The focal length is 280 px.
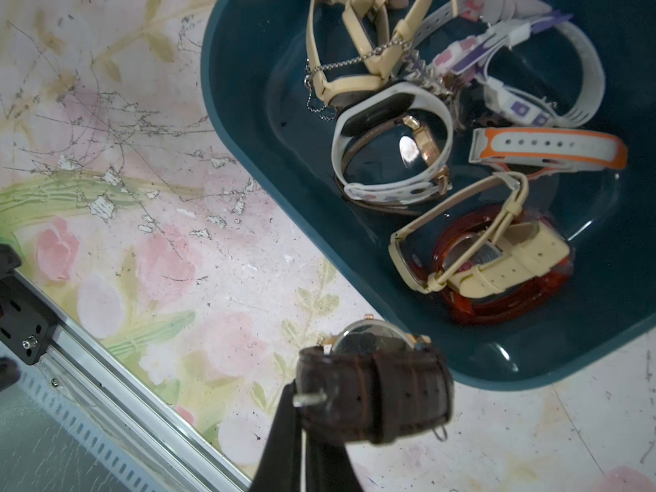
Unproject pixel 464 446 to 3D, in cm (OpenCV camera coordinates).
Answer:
(10.8, 15.0, 23.7)

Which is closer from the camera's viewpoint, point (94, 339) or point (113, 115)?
point (113, 115)

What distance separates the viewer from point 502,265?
0.501 ft

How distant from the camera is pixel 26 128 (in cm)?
23.0

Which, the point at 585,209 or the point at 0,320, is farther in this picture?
the point at 0,320

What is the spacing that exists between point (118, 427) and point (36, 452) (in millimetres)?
147

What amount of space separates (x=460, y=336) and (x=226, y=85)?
203mm

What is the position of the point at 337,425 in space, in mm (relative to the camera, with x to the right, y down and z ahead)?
(2, 39, 65)

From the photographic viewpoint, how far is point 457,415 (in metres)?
0.233

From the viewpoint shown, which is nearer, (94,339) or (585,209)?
(585,209)

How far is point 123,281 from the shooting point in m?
0.250

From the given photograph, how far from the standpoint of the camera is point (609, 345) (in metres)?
0.143

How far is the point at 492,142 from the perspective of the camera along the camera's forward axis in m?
0.159

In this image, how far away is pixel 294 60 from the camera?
19.0 centimetres

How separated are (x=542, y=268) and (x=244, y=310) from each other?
0.672ft

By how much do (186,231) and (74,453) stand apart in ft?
1.022

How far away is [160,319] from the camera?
253 millimetres

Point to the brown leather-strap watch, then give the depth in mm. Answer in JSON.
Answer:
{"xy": [374, 392], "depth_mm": 69}

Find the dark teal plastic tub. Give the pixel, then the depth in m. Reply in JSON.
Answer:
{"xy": [506, 366], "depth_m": 0.163}
